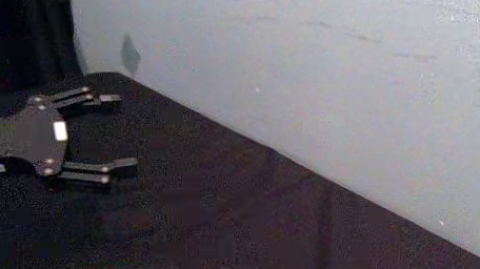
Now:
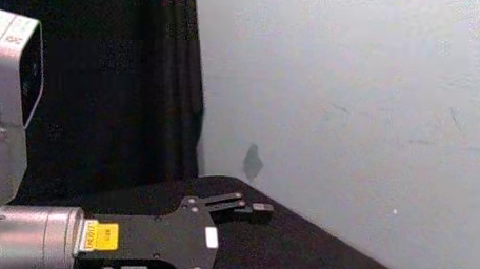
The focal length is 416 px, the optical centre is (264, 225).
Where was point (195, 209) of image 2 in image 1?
[42, 107]
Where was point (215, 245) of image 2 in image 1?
[64, 137]
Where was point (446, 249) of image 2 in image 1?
[299, 119]
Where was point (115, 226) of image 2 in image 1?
out of view
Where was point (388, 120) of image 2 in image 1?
out of view
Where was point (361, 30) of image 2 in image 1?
out of view
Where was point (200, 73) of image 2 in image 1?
out of view
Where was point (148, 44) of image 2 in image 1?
out of view
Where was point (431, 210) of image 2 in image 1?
[283, 85]
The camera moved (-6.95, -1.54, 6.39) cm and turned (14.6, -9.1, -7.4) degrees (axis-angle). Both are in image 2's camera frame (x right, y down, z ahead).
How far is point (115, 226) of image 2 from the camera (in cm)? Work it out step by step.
Match in image 1: out of view, so can't triangulate
Depth: about 30.3 cm
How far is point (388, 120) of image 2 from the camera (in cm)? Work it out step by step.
Match in image 1: out of view, so can't triangulate
Depth: about 50.1 cm
